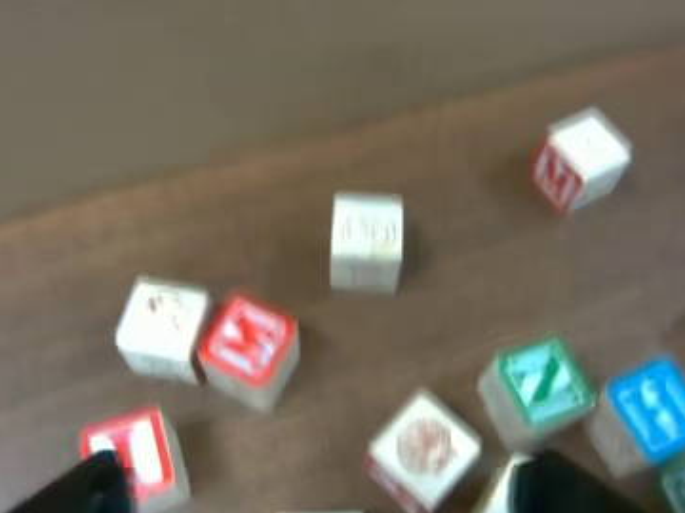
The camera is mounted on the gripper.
[request] Turning the photo upside down by flipping it top to bottom, on which side would the pale cube seen at <162, 327> appear, left or right?
[reply] left
[request] If you ran np.flipud on the photo, which side would the pale cube seen at <162, 327> appear on, left or right?
[reply] left
